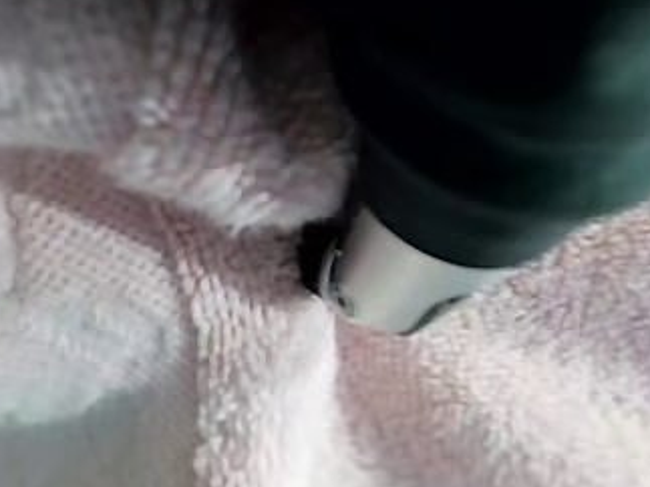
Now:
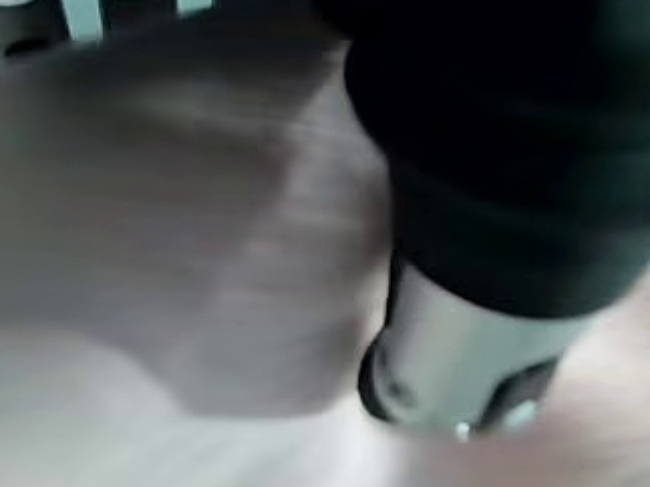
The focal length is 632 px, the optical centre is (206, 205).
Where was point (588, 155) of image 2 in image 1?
on the gripper
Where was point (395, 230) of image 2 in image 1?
on the gripper
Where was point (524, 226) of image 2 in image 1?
on the gripper
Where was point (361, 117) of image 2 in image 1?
on the gripper
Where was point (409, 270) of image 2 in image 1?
on the gripper
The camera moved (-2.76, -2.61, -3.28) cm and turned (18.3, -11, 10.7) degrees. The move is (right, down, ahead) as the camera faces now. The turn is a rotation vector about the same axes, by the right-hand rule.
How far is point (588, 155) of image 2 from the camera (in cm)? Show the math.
Match in image 1: it moves with the camera, so can't triangulate
Depth ≈ 5.4 cm
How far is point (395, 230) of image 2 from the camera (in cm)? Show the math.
Match in image 1: it moves with the camera, so can't triangulate
Depth ≈ 7.5 cm
